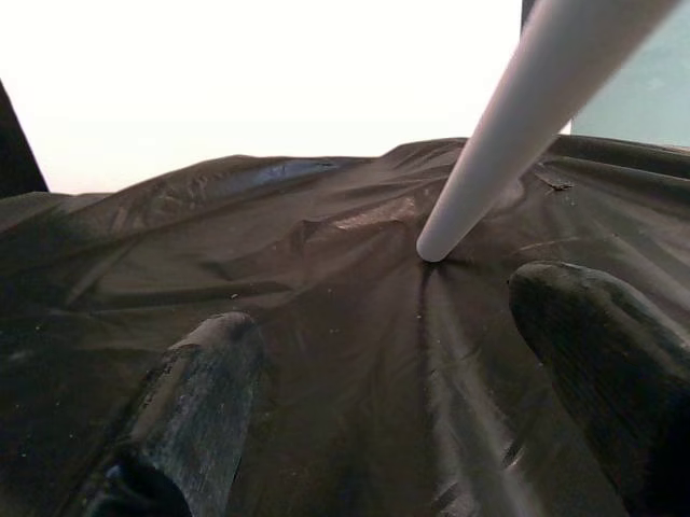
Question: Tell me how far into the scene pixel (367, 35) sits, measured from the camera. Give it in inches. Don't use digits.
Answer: twenty inches

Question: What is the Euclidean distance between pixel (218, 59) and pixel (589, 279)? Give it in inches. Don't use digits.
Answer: twenty-two inches

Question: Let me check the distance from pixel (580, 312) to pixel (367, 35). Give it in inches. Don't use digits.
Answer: twenty inches

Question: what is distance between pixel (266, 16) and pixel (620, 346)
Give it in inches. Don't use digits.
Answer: twenty-two inches

